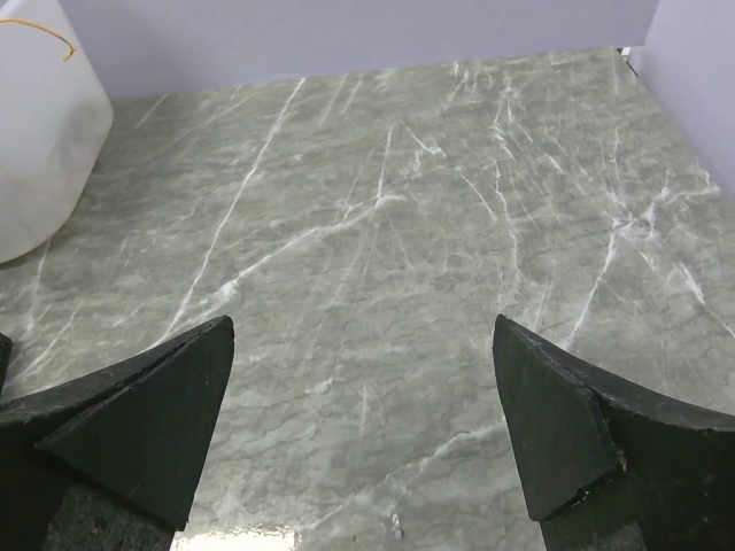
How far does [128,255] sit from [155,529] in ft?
0.963

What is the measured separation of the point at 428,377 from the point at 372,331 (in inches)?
1.84

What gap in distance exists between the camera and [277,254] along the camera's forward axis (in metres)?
0.334

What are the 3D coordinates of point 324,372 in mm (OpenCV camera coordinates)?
(-31, 60, 274)

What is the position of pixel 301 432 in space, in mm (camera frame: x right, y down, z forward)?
(-42, 89, 253)

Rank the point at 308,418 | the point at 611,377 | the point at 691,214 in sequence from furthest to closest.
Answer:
the point at 691,214 > the point at 308,418 > the point at 611,377

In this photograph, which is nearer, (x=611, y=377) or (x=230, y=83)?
(x=611, y=377)

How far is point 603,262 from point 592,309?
4.1 centimetres

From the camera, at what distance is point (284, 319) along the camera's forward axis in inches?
11.78

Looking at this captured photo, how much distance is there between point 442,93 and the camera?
1.443 feet

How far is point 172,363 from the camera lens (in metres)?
0.108

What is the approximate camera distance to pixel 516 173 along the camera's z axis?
1.194 ft

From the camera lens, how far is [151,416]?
0.098 meters

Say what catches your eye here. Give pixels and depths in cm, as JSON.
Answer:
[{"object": "white oval tub", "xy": [35, 138], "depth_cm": 31.8}]

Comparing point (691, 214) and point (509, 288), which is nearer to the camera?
point (509, 288)

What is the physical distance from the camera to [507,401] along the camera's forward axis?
5.23 inches

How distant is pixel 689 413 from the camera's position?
7.4 cm
